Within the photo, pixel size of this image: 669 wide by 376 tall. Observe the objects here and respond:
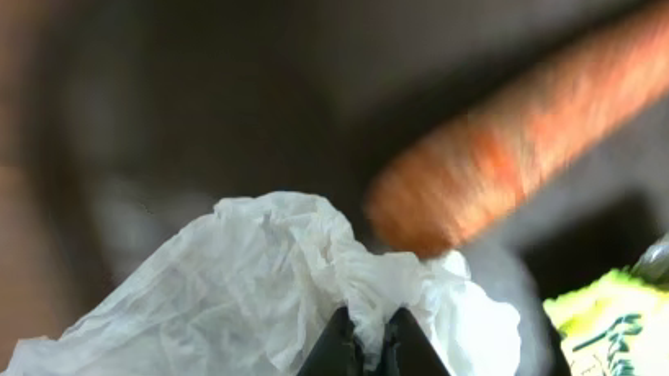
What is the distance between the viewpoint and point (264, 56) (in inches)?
5.69

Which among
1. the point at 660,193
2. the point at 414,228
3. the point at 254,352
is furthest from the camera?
the point at 660,193

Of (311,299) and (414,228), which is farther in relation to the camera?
(414,228)

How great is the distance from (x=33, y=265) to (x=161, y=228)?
3.8cm

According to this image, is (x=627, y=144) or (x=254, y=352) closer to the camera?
(x=254, y=352)

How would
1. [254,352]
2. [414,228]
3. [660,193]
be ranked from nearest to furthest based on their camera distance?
1. [254,352]
2. [414,228]
3. [660,193]

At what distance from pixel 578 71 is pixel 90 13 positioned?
131 mm

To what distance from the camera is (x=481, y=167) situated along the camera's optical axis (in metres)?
0.13

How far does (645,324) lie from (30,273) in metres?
0.17

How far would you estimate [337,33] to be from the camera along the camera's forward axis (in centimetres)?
14.3

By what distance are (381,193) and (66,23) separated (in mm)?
96

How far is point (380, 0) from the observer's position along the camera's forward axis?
14.2cm

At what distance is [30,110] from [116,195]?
0.107ft

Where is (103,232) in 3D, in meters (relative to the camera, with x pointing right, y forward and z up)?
(-0.063, 0.152, -0.012)

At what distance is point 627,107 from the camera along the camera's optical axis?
0.14 m

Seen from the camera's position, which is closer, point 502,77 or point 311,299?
point 311,299

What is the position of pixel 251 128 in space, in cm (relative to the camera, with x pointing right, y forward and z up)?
(-2.3, 14.8, 1.7)

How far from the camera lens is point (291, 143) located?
148 mm

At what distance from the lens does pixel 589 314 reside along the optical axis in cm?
14.1

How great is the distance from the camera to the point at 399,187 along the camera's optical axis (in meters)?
0.13

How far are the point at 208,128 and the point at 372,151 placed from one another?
46mm

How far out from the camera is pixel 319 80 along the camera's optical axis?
146 mm

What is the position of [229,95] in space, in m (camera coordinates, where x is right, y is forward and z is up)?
(-0.029, 0.146, 0.026)
